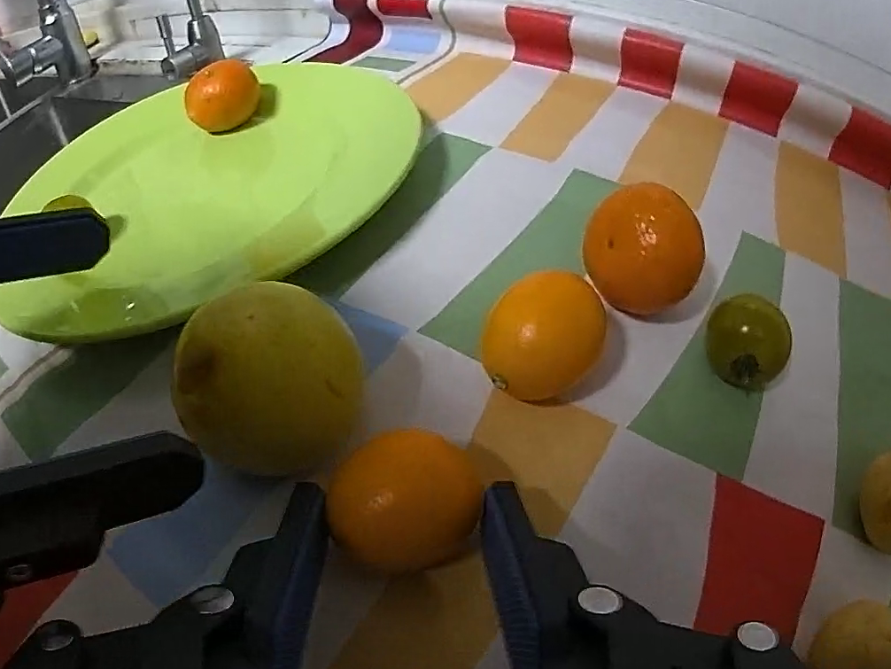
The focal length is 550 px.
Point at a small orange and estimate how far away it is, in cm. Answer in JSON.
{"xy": [403, 499], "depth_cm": 10.6}
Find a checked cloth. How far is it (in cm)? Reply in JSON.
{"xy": [795, 291], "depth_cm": 16.8}
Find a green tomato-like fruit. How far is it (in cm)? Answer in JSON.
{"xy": [748, 341], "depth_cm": 13.2}
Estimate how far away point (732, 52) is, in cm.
22.7
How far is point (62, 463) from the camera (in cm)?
7.5
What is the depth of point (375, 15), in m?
0.337
